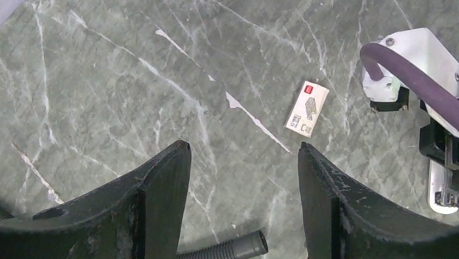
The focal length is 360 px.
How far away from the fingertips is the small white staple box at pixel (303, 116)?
approx. 23.1 cm

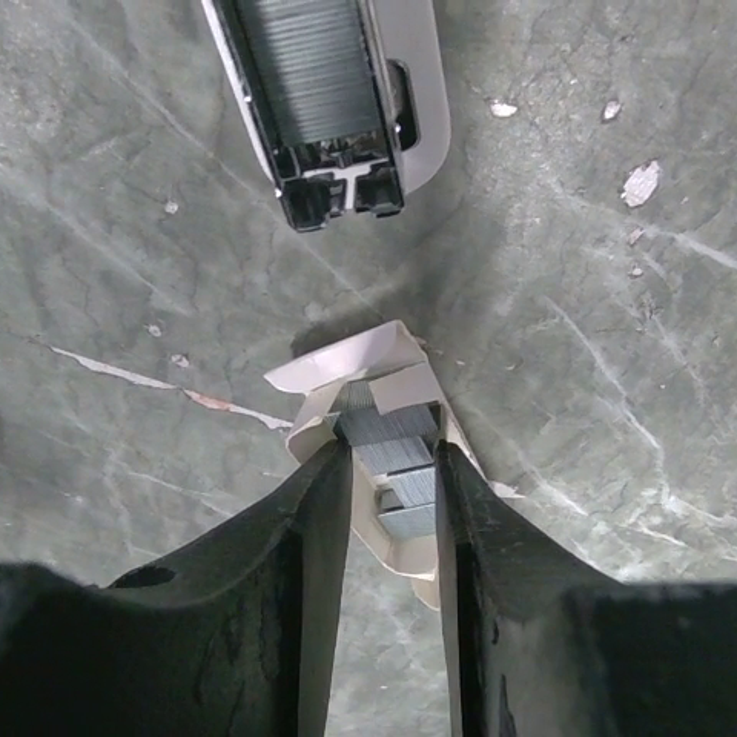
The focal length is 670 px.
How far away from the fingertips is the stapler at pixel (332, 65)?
approx. 9.1 cm

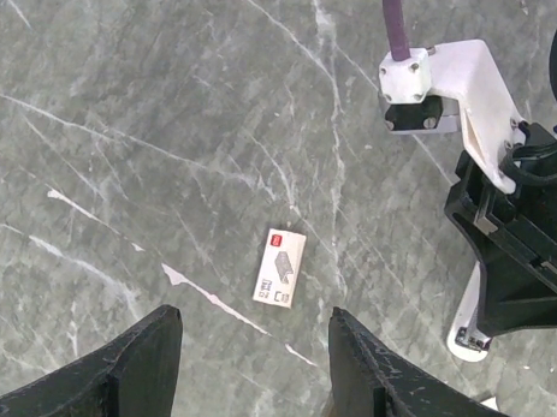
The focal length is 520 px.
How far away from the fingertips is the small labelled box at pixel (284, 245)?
approx. 22.9 cm

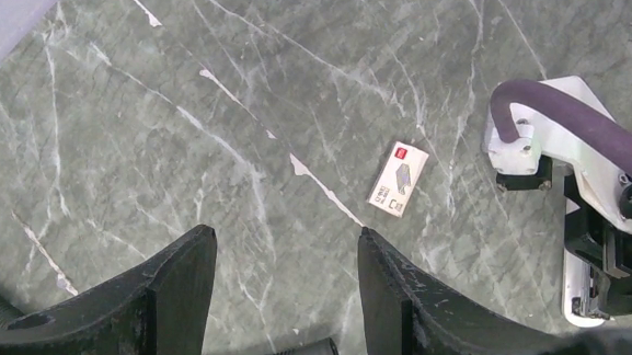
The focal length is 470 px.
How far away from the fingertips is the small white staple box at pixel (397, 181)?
approx. 23.5 cm

